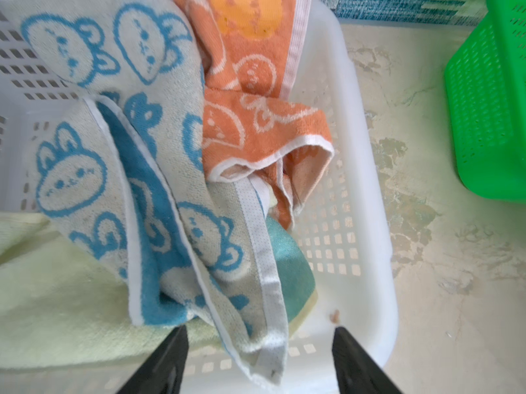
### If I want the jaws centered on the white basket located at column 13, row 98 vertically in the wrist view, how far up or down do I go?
Up by 6.5 cm

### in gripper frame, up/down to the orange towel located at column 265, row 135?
Up by 4.8 cm

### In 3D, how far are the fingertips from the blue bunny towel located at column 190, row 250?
Roughly 5.9 cm

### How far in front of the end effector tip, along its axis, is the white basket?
Roughly 17.6 cm

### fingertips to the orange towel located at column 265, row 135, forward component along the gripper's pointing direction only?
Roughly 10.1 cm

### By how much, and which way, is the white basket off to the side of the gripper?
Left by 24.3 cm

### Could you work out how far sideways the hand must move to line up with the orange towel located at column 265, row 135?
Right by 0.5 cm

